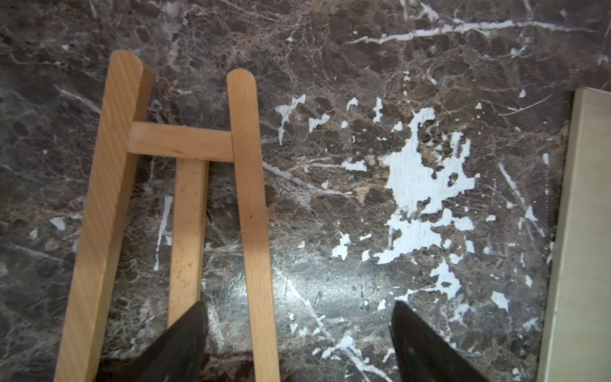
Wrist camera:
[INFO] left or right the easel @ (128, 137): Left.
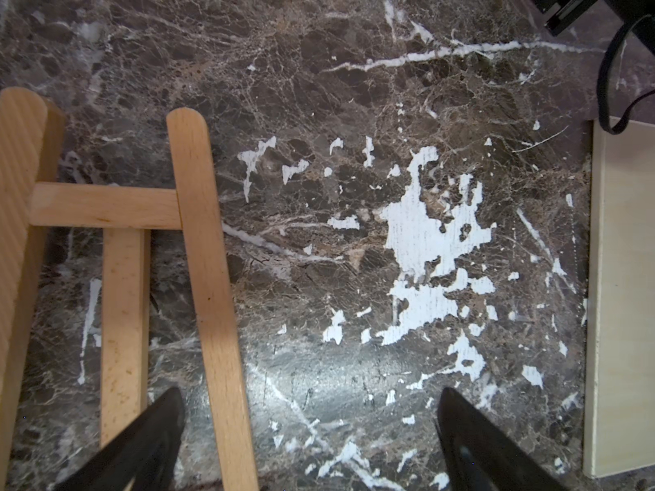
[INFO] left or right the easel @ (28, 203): Left.
